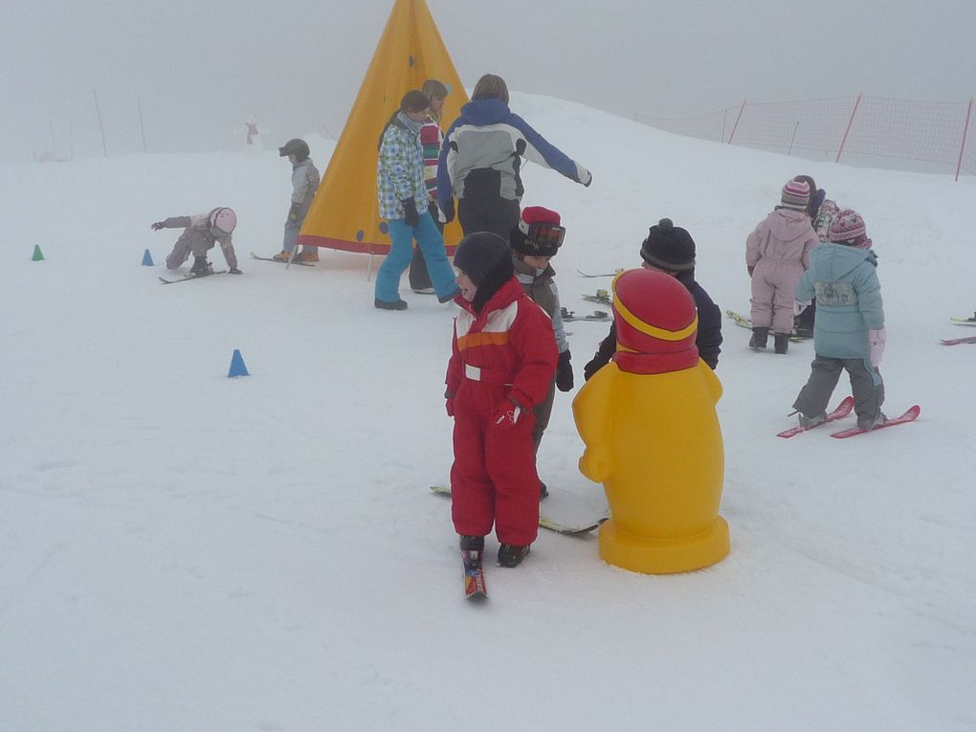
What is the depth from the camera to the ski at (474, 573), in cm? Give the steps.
Opposite edges: (471, 549), (476, 602)
Physical size across the view ~ 19.9 cm
Size in the image = sqrt((476 - 471)**2 + (602 - 549)**2) = 53 px
Focal length ~ 810 px
Depth = focal length * physical size / size in the image = 810 * 19.9 / 53 = 304.1 cm
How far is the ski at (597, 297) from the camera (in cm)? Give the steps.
Opposite edges: (582, 295), (612, 301)
Physical size across the view ~ 30.9 cm
Size in the image = sqrt((612 - 582)**2 + (301 - 295)**2) = 31 px
Depth = focal length * physical size / size in the image = 810 * 30.9 / 31 = 807.4 cm
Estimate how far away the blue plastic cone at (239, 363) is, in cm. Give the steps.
Opposite edges: (237, 348), (237, 377)
Physical size across the view ~ 20.0 cm
Size in the image = 377 - 348 = 29 px
Depth = focal length * physical size / size in the image = 810 * 20.0 / 29 = 558.6 cm
